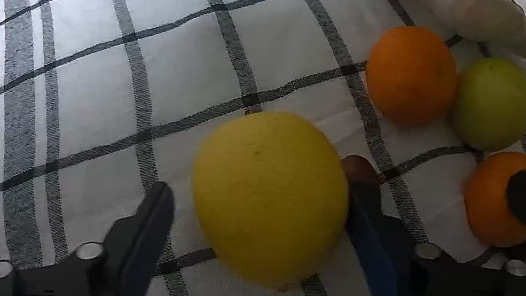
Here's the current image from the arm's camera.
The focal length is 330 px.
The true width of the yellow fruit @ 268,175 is 4.8 cm.
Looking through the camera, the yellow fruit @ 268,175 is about 9.3 cm away.
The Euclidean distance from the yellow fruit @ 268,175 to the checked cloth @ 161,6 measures 13.6 cm.
